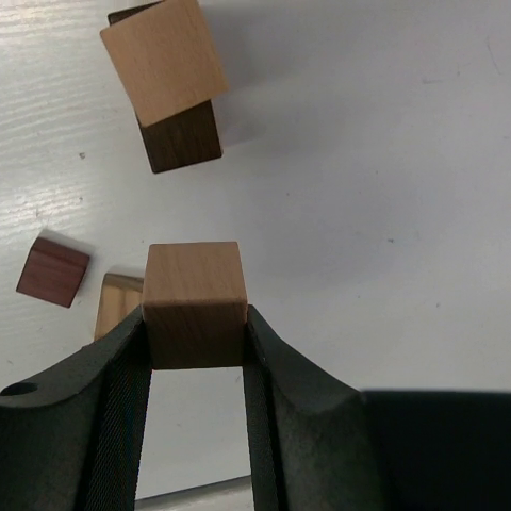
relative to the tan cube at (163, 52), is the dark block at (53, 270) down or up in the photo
down
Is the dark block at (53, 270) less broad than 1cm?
no
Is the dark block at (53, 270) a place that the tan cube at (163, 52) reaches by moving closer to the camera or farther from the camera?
farther
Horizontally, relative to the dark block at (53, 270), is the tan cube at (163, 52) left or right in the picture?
right
